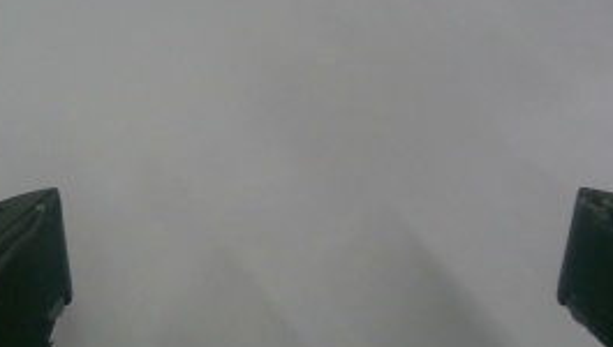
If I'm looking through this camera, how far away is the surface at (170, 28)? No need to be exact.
It's roughly 0.16 m from the lens.

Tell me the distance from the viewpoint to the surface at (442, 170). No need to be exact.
Estimated at 0.14 m.

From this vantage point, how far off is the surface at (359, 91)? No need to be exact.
About 0.15 m from the camera.

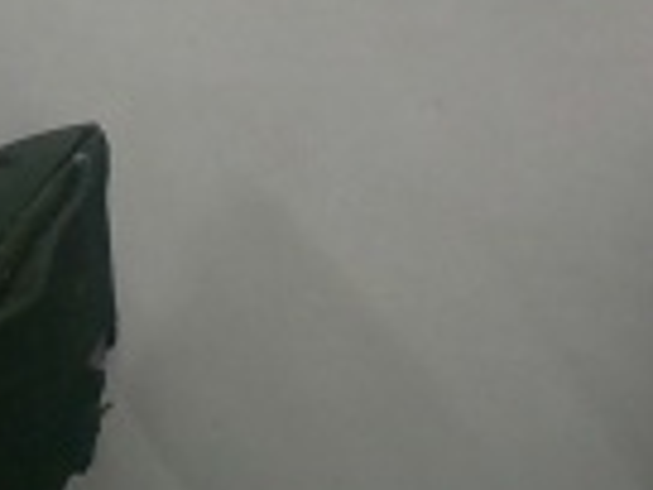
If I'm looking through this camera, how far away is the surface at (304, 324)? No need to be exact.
It's roughly 0.12 m from the lens.

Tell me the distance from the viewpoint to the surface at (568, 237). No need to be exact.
Estimated at 0.12 m.

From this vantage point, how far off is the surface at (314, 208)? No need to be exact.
About 0.12 m from the camera.

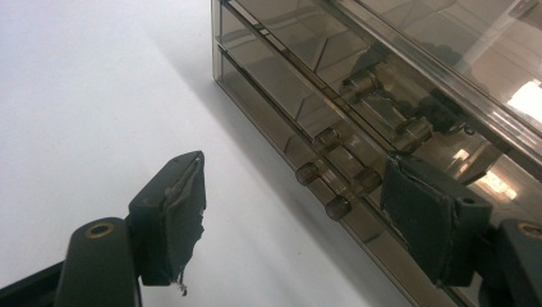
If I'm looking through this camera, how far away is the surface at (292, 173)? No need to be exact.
It's roughly 0.18 m from the lens.

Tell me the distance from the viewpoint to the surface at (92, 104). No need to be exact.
Estimated at 0.19 m.

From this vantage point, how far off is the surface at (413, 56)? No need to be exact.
About 0.09 m from the camera.

